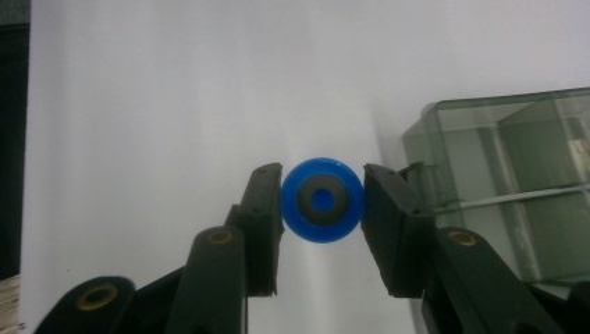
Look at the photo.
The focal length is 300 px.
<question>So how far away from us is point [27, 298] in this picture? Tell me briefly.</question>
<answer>Roughly 0.145 m.</answer>
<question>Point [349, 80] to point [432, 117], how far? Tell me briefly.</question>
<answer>That's roughly 0.062 m.</answer>
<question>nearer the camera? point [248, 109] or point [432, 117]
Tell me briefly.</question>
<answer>Going with point [432, 117].</answer>
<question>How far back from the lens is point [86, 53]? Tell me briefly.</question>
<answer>0.175 m from the camera.</answer>
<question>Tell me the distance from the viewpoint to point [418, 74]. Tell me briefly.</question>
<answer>Maybe 0.193 m.</answer>
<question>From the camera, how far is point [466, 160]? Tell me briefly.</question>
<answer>I'd say 0.181 m.</answer>
